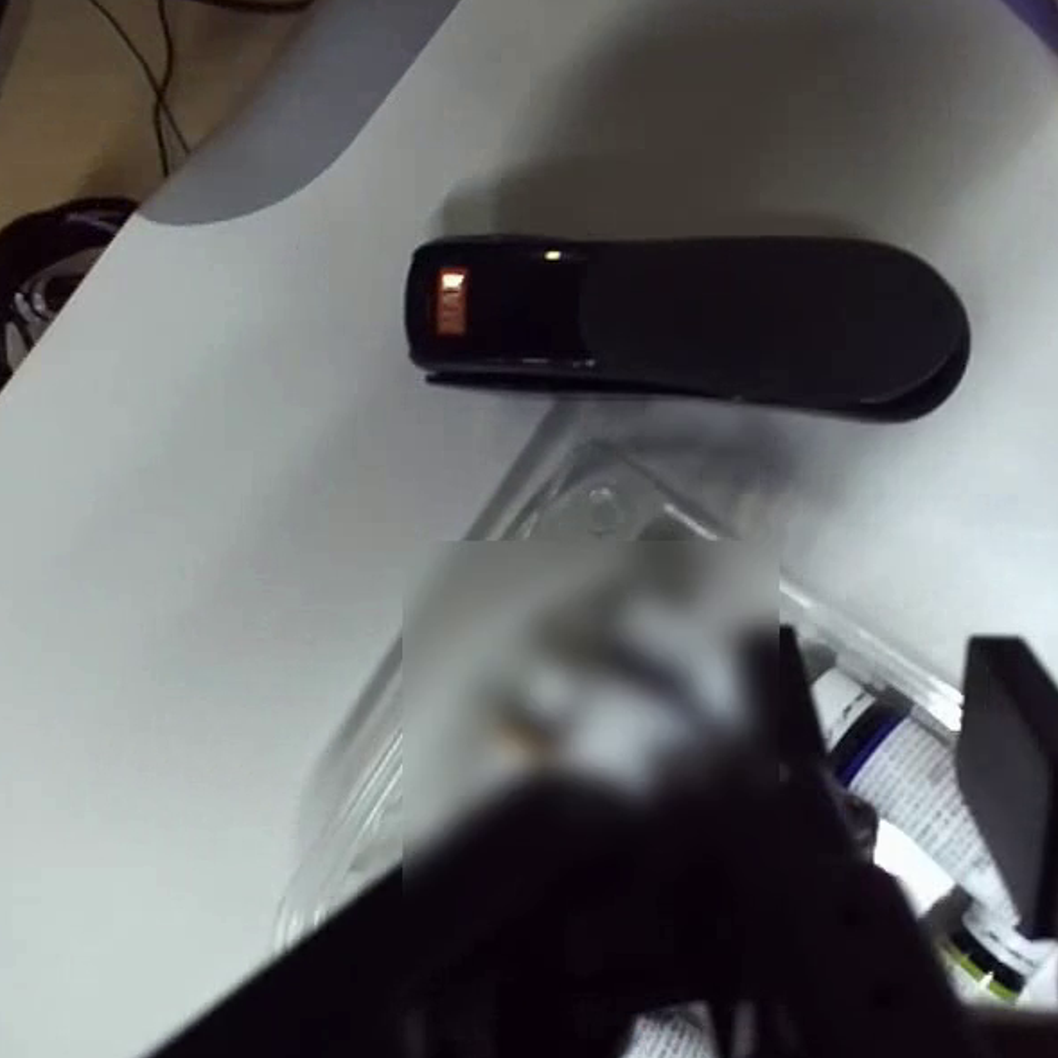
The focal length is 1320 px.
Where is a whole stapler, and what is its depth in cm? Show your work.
Pixel: (690, 324)
Endpoints: (404, 291), (968, 339)
Size in the image = sqrt((968 - 404)**2 + (339 - 291)**2) = 566 px
Actual size ~ 12.9 cm
Distance from the camera = focal length * actual size / size in the image = 1320 * 12.9 / 566 = 30.1 cm
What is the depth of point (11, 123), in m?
1.108
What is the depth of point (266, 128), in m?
0.344
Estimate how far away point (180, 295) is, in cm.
35.1
